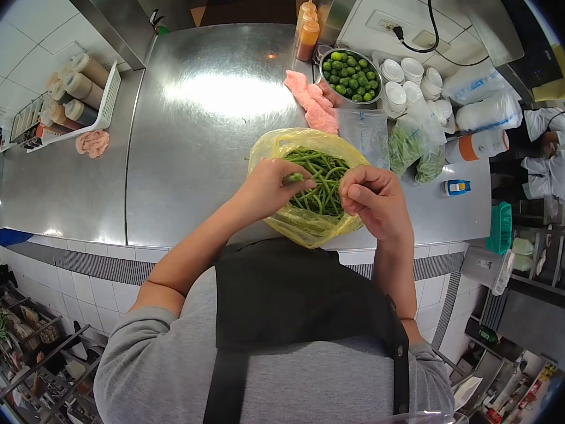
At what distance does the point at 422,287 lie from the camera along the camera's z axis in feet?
5.33

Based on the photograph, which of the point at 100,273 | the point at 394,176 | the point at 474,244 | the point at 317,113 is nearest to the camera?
the point at 394,176

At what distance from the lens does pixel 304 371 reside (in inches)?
6.25

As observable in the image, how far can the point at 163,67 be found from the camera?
0.50m

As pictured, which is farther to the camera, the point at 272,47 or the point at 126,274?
the point at 126,274

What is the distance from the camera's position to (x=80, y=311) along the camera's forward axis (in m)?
1.35

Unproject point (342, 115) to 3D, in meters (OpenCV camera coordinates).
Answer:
(0.160, -0.252, 0.517)

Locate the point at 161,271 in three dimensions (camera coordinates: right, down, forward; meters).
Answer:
(-0.195, 0.097, 0.303)

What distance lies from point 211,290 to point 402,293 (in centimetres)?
31.2

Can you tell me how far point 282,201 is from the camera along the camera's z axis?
304mm

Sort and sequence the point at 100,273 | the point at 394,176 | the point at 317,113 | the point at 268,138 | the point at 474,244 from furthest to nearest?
1. the point at 474,244
2. the point at 100,273
3. the point at 317,113
4. the point at 268,138
5. the point at 394,176

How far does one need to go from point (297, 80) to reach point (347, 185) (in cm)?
41.7

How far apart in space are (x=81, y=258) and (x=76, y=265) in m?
0.15

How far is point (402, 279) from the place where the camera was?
1.031 feet

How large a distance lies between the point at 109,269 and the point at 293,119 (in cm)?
195.0

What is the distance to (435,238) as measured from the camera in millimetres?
683

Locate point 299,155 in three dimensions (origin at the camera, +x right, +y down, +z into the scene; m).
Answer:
(0.036, -0.118, 0.441)

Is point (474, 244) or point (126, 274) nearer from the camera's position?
point (126, 274)

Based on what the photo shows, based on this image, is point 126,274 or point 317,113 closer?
point 317,113

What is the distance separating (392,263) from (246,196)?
0.820ft

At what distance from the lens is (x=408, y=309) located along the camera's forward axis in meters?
0.33

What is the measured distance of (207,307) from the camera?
20.9cm

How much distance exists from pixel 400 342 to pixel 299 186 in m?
0.26
